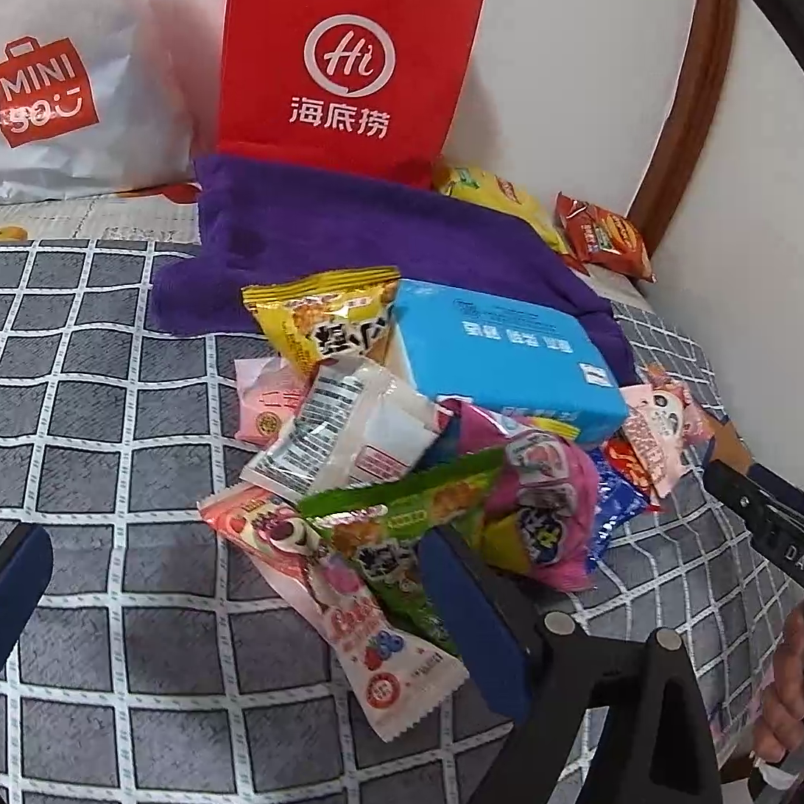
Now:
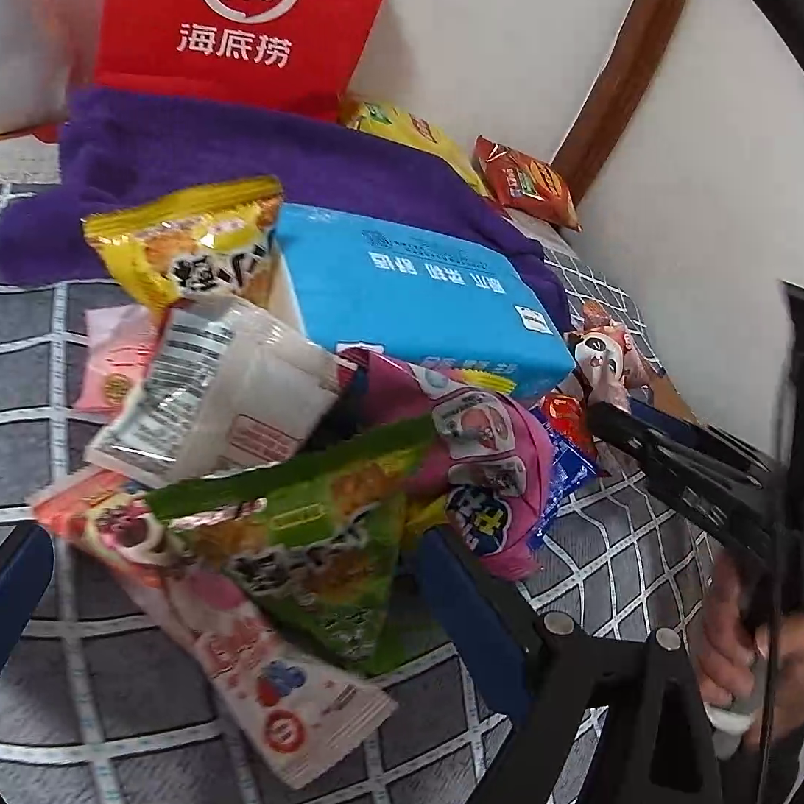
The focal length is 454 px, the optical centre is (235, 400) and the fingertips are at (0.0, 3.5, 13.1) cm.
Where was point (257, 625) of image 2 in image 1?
[370, 603]
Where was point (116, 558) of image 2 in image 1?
[268, 549]
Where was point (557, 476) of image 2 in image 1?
[610, 506]
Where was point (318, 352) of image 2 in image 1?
[424, 401]
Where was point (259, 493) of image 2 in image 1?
[380, 501]
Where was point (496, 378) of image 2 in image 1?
[561, 425]
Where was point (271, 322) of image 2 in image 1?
[390, 377]
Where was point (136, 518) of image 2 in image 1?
[282, 521]
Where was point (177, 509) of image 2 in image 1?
[321, 510]
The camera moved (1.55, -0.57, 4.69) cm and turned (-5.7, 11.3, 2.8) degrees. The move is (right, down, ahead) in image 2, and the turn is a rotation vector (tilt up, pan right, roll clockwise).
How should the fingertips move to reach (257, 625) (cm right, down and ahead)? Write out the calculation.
In image 1: (370, 603)
Lens distortion: significant, but it mostly cancels in the depth
With the camera's turn undone = (370, 603) rotated by (5.7, -11.3, -2.8) degrees = (282, 540)
Parallax in y = 540 - 625 = -85 px
Pixels from centre = 540 - 400 = 140 px
Depth = (focal length * move down - pixels from centre * move ahead) / parallax = (454 * (-0.57) - 140 * 4.69) / (-85) = (-258.78 - 656.6) / (-85) = -915.38 / (-85) = 10.8 cm
Right of the camera: about 0.6 cm
Down from the camera: about 5.9 cm
Offset = (right, down, depth) - fingertips = (0.6, 5.9, 10.8) - (0.0, 3.5, 13.1) = (0.6, 2.4, -2.3) cm
If I closed now, would that point be between the fingertips? maybe
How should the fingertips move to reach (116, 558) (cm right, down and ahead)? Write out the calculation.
In image 1: (268, 549)
Lens distortion: too large to triangulate
Depth: about 12.3 cm
Right of the camera: about -3.5 cm
Down from the camera: about 4.6 cm
Offset = (right, down, depth) - fingertips = (-3.5, 4.6, 12.3) - (0.0, 3.5, 13.1) = (-3.5, 1.1, -0.8) cm
If I closed now, would that point be between the fingertips? maybe
